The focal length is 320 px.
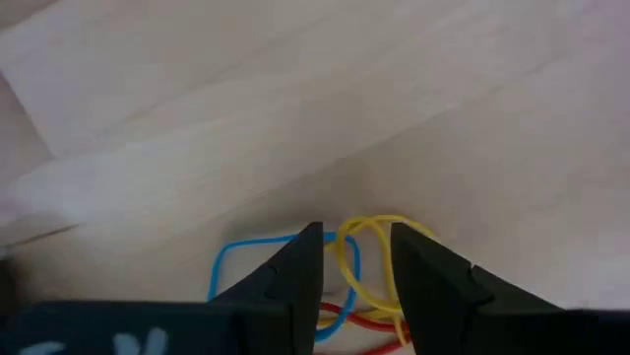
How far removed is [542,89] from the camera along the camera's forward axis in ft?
0.374

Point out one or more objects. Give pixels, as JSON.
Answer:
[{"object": "blue band", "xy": [246, 258]}, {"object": "red band", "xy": [369, 320]}, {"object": "yellow band", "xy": [371, 258]}]

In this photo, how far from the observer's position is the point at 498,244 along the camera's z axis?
4.87 inches

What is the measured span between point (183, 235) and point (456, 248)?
0.354ft

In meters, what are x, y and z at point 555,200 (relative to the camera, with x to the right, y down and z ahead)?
(0.091, 0.008, 0.120)

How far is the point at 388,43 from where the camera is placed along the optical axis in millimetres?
113

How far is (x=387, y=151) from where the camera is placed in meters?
0.119

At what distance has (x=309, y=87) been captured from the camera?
0.381 feet

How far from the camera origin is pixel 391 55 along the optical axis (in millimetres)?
114

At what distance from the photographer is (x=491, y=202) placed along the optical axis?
12.1 centimetres

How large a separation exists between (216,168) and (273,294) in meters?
0.074

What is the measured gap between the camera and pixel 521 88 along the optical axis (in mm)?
114

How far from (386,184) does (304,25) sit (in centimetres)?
6.5

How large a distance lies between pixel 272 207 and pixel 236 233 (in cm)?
1.8

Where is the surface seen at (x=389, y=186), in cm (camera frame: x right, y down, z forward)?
(2.7, 0.2, 12.1)
